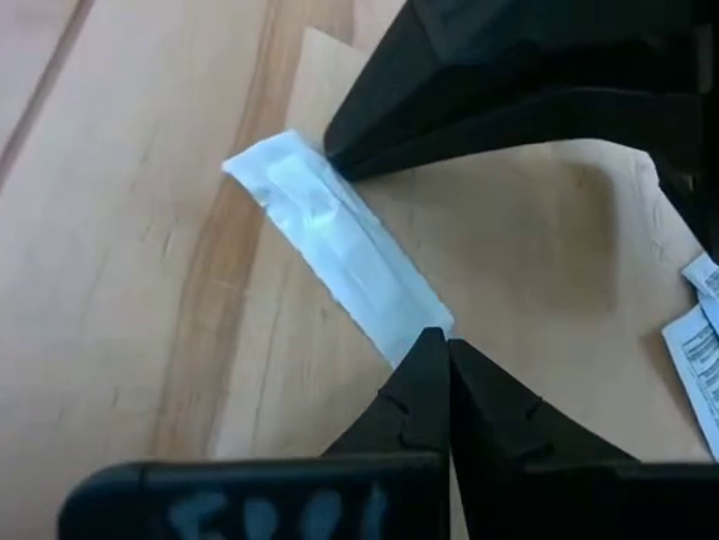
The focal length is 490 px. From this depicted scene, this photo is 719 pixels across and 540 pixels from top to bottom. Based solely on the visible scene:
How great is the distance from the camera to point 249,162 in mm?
113

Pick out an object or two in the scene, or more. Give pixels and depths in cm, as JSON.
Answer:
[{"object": "pale narrow strip packet", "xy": [339, 246], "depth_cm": 11.5}]

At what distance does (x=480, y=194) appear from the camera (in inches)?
5.33

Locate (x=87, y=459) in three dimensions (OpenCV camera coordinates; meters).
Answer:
(-0.047, 0.033, 0.088)

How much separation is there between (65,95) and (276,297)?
0.06 m

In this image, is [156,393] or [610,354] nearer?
[156,393]

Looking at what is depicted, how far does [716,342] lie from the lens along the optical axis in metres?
0.14

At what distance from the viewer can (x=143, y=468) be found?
3.7cm

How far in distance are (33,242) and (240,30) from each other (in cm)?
6.8

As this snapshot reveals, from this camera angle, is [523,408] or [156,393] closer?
[523,408]

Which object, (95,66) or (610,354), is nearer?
(95,66)

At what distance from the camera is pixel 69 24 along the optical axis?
0.11 metres

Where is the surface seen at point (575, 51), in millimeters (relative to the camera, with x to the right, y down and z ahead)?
(40, -41, 87)

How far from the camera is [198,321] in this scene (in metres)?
0.10

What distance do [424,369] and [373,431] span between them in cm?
2.4

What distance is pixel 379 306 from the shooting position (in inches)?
4.52

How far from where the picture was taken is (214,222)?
107 mm

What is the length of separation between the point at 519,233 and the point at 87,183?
10.5cm
